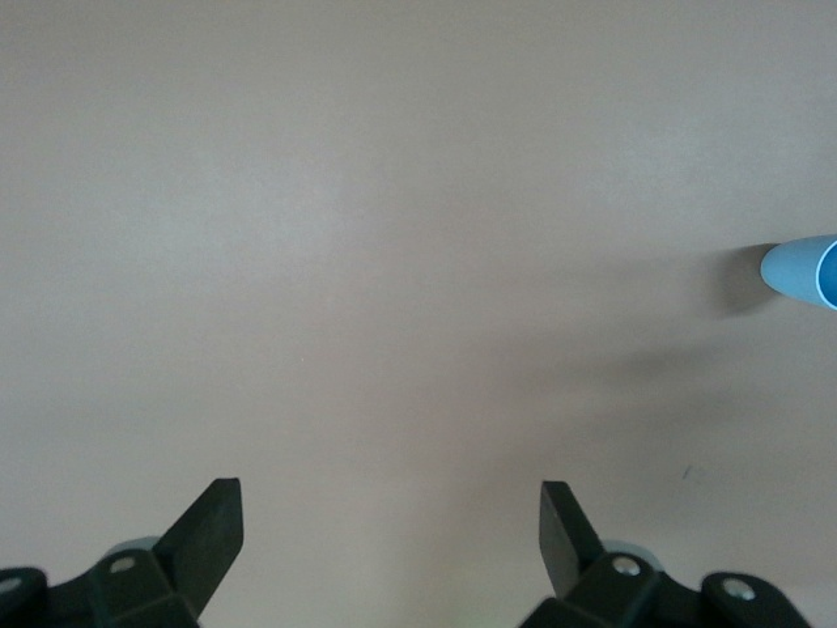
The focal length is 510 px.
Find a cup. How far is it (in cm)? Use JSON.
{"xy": [803, 271], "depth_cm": 50.1}
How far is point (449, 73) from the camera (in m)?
0.557
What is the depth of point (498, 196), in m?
0.578
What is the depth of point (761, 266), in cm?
58.4
